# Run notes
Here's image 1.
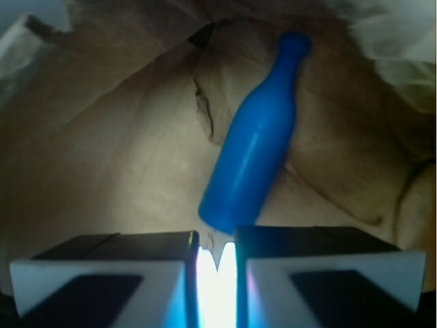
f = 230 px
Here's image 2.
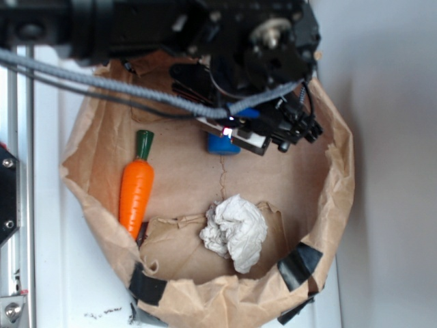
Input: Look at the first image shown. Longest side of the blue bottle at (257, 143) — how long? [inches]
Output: 4.3 inches.
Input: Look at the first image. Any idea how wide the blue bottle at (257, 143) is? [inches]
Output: 1.2 inches.
